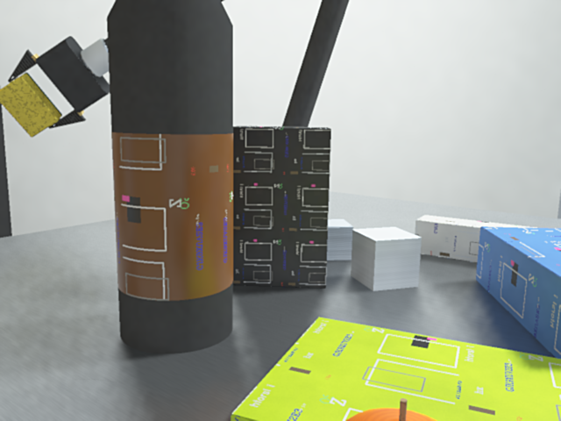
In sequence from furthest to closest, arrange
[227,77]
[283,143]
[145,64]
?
[283,143] → [227,77] → [145,64]

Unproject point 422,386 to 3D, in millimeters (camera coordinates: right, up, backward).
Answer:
(84, -104, -299)

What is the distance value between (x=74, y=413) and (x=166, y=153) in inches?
6.52

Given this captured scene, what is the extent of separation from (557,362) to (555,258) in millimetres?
107

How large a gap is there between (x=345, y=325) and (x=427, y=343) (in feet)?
0.200

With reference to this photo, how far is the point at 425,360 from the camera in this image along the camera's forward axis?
0.331m

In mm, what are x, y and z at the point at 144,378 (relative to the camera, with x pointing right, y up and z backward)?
(-88, -108, -326)

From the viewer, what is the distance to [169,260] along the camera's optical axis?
0.348 metres

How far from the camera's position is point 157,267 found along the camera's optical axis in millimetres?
349

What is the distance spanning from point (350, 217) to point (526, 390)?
58.9cm

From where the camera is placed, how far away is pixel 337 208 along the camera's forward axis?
961 mm

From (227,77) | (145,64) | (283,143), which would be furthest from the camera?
(283,143)

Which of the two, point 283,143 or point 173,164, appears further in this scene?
point 283,143

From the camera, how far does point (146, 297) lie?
0.355 m

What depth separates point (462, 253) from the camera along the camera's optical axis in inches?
24.18

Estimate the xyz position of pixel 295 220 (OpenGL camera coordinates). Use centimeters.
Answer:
(1.5, -1.0, -49.4)

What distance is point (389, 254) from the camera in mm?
499

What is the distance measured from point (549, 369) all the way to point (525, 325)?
3.86 inches

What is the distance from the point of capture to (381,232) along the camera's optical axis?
525 mm

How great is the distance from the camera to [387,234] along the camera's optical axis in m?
0.518

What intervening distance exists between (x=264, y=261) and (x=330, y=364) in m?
0.192

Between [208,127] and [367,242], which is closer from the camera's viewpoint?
[208,127]

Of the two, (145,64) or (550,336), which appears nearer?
(145,64)
